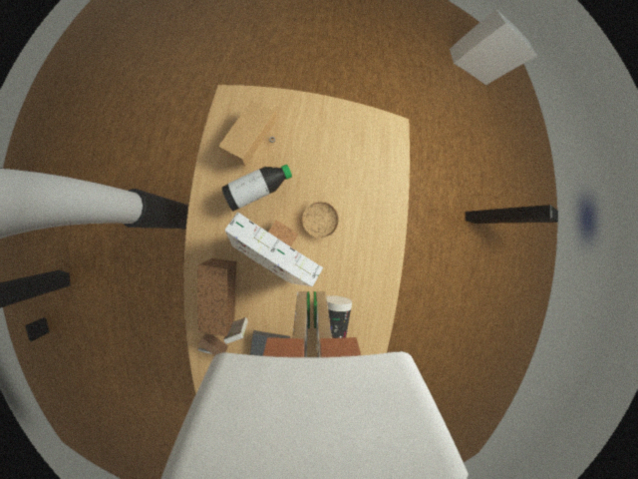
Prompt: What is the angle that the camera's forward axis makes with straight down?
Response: 11°

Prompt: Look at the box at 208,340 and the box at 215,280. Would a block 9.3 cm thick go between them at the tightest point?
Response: no

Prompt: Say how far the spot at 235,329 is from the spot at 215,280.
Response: 11.8 cm

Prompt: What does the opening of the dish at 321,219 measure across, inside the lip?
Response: 7.5 cm

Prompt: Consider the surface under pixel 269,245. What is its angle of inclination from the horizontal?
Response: 14°

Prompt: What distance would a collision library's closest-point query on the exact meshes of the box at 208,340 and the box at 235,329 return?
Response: 5.2 cm

